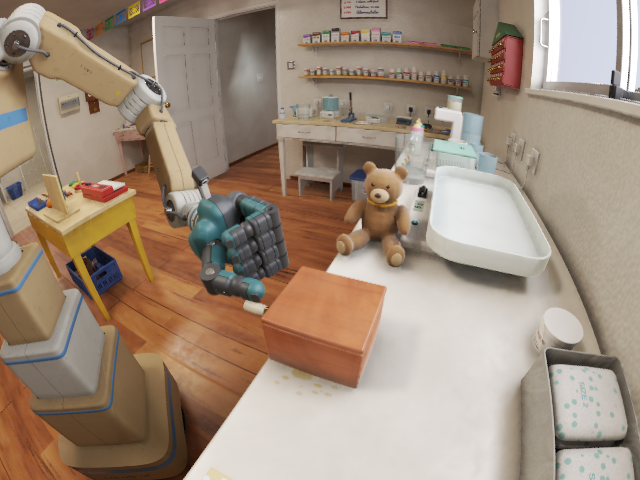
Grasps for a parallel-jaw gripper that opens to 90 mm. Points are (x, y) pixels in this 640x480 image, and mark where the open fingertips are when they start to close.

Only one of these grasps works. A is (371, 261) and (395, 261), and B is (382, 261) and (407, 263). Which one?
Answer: B

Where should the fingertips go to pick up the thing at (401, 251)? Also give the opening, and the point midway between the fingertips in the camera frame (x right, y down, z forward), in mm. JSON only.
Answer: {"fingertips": [[381, 262], [409, 260]], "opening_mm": 53, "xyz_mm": [135, 39, 515]}

